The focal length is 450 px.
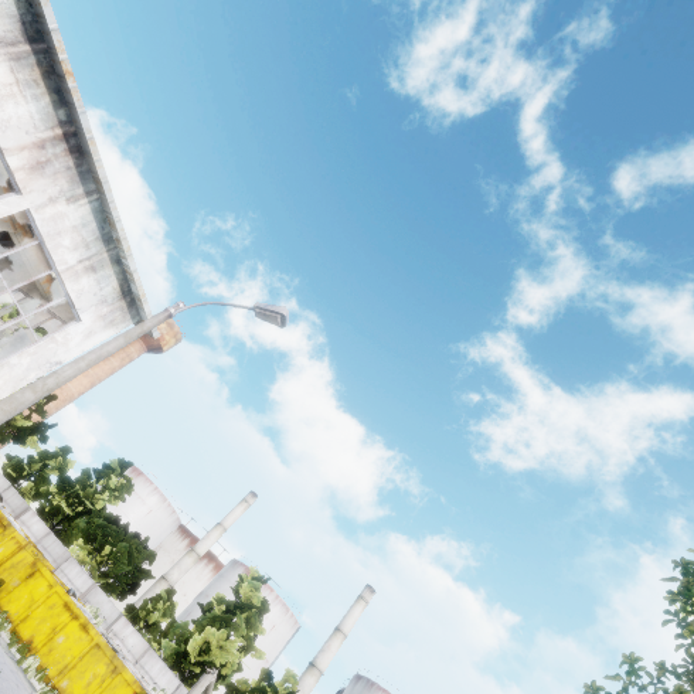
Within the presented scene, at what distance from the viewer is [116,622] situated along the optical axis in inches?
1050

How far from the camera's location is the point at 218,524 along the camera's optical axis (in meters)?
61.8

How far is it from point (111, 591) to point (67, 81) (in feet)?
112

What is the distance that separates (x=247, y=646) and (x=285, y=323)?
2663 centimetres

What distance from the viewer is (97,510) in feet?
111

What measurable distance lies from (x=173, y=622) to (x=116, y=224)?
28099 mm

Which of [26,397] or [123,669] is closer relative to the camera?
[26,397]

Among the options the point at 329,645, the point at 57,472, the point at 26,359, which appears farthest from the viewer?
the point at 329,645

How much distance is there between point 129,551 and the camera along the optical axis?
33.2 meters

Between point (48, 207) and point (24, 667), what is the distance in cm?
1888

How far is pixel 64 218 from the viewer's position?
39.7 feet

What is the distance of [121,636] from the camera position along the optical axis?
85.7ft

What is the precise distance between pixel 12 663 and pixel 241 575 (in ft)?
51.6

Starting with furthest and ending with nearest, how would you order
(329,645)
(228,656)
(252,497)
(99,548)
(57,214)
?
1. (252,497)
2. (329,645)
3. (99,548)
4. (228,656)
5. (57,214)

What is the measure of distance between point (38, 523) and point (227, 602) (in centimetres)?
1521

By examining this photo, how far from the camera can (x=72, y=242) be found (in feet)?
41.2

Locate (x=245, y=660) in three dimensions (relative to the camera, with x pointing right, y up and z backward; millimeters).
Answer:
(-12136, -37357, -51854)

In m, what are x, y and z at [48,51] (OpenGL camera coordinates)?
(-6.96, 6.84, -10.37)

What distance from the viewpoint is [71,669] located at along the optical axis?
62.0 ft

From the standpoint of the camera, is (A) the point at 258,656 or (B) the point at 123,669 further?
(A) the point at 258,656

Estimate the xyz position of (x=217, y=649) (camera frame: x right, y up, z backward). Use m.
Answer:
(-7.73, -17.97, -25.80)

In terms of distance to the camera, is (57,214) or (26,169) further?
(57,214)

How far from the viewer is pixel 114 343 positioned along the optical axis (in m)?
9.79
